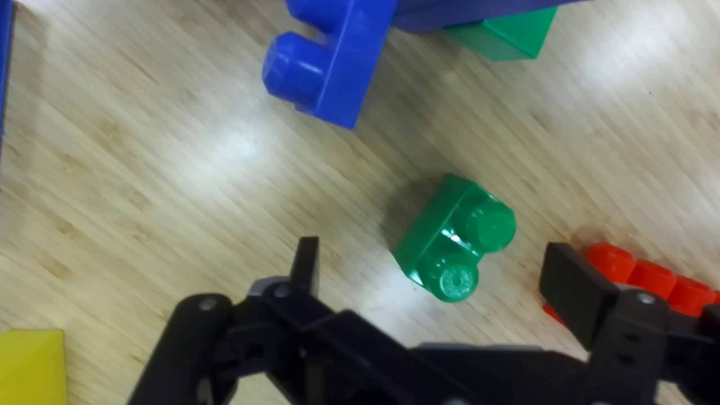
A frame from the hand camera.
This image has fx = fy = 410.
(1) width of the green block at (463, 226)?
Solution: 6.0cm
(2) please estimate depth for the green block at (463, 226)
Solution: 21.2cm
